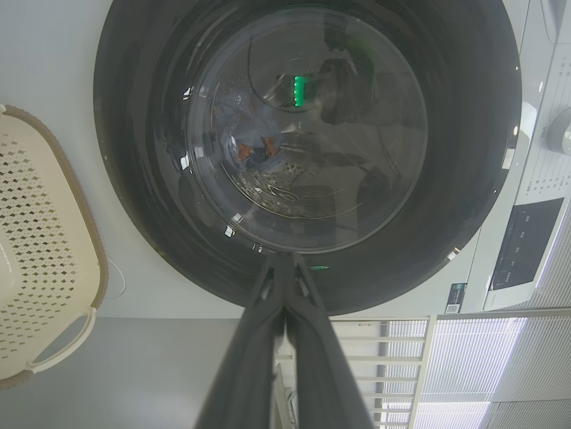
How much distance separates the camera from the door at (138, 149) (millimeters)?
361 millimeters
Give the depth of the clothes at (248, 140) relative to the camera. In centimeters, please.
38 centimeters
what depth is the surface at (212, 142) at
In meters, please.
0.39 meters
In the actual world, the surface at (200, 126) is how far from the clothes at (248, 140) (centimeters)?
6 centimeters
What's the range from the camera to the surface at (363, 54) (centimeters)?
32 centimeters
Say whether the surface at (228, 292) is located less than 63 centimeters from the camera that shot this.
yep
